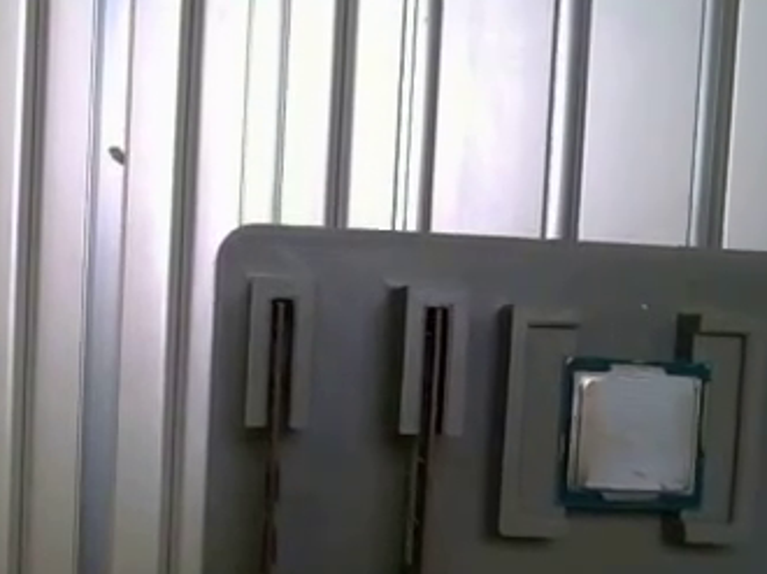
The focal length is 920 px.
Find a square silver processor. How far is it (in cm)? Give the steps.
Location: (635, 414)
Endpoints: (630, 498), (639, 366)
Size in pixels = sqrt((639 - 630)**2 + (498 - 366)**2) = 132 px
Real size ~ 3.3 cm
Depth = focal length * real size / size in pixels = 920 * 3.3 / 132 = 23.0 cm
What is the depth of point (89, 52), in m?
0.235
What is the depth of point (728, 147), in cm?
24.0
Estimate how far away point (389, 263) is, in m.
0.233
